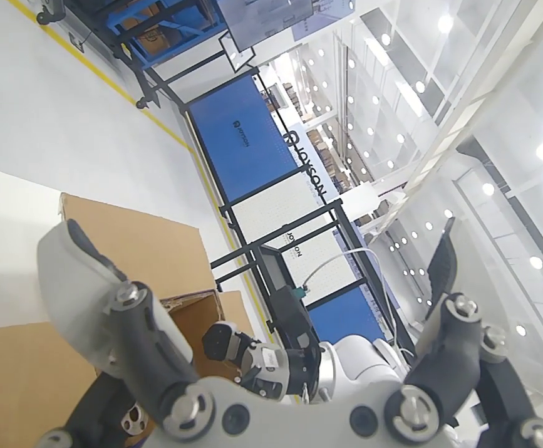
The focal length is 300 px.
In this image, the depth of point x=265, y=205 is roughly 3.44 metres.
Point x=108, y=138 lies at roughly 2.02 metres from the camera.
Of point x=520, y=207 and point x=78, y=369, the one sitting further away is point x=520, y=207.
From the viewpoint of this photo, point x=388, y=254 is 6.12 metres away.
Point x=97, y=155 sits 1.84 metres from the camera.
